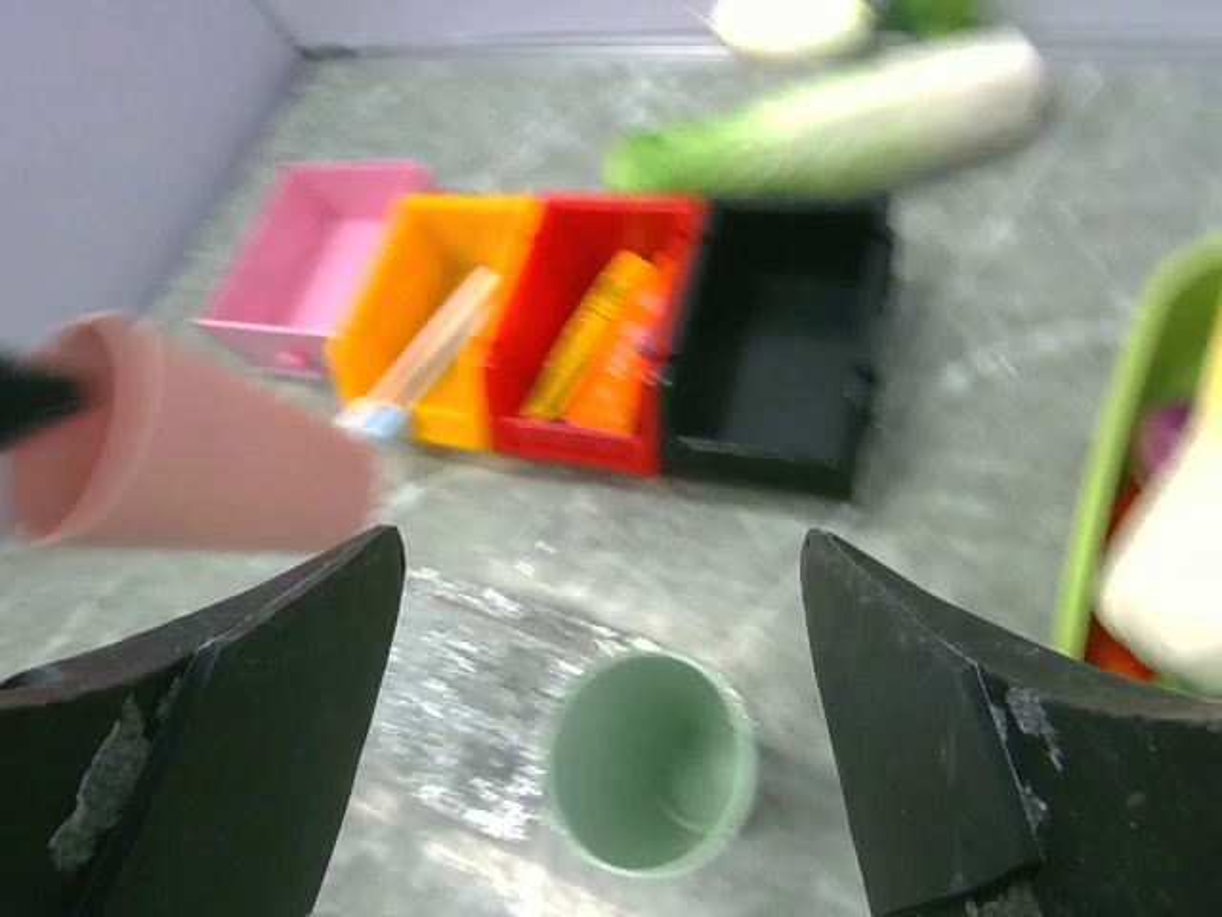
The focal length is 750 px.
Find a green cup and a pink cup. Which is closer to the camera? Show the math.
Green cup: pixel (652, 755), depth ≈ 40.6 cm
Pink cup: pixel (184, 457), depth ≈ 26.2 cm
Comparison: 26.2 < 40.6
Answer: pink cup
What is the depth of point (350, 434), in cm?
35.9
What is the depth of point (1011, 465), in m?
0.436
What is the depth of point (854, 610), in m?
0.114
